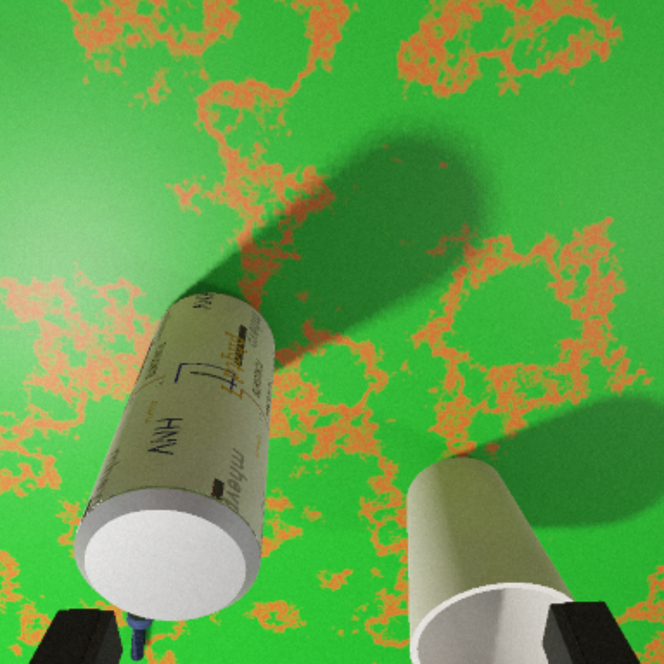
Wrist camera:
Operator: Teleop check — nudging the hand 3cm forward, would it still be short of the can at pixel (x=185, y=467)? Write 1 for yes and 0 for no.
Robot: 1
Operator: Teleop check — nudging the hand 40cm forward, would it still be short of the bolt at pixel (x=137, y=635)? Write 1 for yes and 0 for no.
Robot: 0
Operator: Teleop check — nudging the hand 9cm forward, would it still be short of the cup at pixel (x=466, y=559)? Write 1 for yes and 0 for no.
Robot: 1
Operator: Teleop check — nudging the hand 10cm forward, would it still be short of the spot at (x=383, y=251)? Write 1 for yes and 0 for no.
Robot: 1
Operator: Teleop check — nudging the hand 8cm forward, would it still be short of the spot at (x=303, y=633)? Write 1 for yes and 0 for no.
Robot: 1
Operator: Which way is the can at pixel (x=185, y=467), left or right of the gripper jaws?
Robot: Left.
